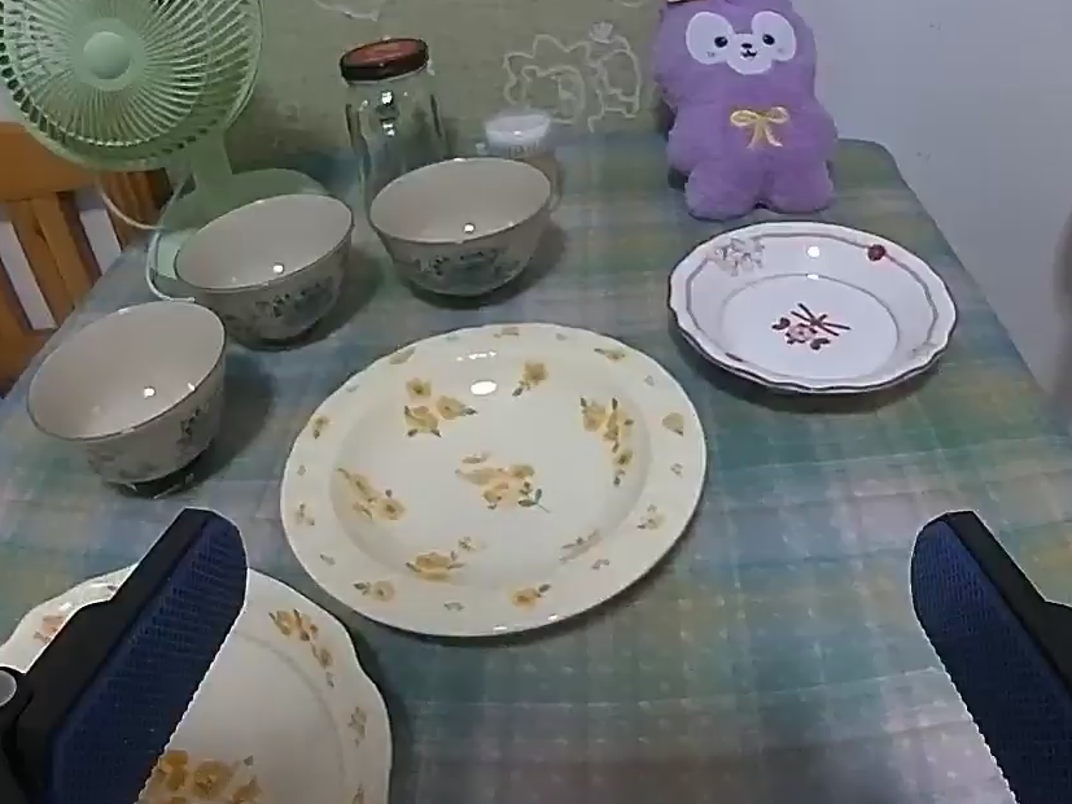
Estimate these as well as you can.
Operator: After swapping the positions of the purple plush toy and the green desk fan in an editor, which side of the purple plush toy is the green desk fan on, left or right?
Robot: right
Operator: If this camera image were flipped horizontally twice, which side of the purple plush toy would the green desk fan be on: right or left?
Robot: left
